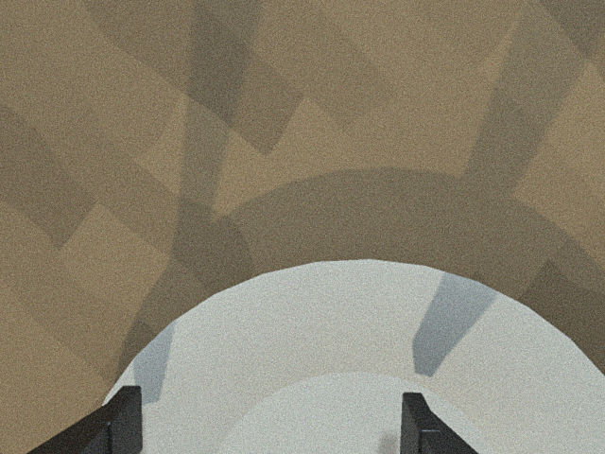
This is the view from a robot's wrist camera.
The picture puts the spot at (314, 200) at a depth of 141 mm.
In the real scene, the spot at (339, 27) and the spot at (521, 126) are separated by 63 mm, point to point.
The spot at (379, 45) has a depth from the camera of 135 mm.
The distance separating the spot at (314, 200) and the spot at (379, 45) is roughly 51 mm.
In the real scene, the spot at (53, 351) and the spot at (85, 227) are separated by 44 mm, point to point.
